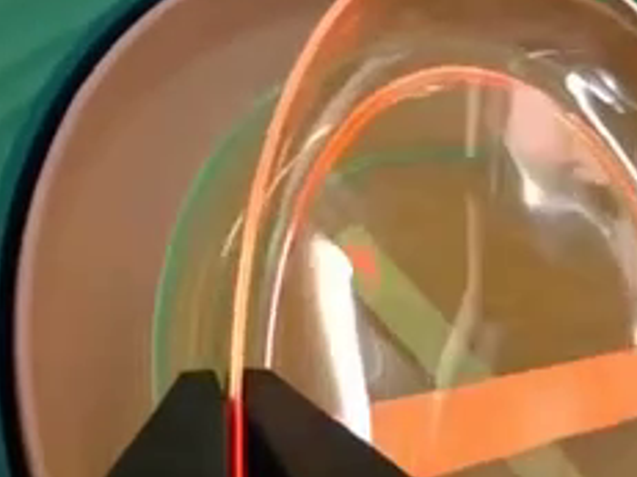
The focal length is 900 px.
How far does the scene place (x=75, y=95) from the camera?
14.5 centimetres

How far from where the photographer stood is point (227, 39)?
0.573ft

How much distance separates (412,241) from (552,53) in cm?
5.0

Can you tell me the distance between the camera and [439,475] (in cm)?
16.8

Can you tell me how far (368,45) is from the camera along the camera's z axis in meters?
0.172

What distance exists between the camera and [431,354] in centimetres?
17.7

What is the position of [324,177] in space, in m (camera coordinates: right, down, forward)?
(0.000, -0.011, 0.169)

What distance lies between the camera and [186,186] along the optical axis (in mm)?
168

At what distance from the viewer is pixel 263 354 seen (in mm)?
154

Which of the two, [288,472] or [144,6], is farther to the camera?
[144,6]

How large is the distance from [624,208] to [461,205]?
0.038m

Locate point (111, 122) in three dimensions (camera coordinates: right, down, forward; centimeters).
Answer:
(-3.6, -2.0, 15.5)

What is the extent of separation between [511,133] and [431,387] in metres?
0.054

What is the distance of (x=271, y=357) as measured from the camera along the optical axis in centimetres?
15.4

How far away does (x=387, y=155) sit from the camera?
177 millimetres

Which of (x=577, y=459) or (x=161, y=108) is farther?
(x=577, y=459)

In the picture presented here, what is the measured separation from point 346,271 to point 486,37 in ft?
0.181

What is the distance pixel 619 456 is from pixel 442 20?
92 millimetres

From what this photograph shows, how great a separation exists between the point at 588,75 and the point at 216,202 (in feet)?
0.272

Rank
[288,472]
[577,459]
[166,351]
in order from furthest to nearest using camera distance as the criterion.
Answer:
[577,459] > [166,351] > [288,472]

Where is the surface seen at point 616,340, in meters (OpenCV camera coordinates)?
(0.059, 0.021, 0.198)

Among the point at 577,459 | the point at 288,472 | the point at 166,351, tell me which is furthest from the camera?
the point at 577,459

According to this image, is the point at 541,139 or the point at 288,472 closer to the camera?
the point at 288,472
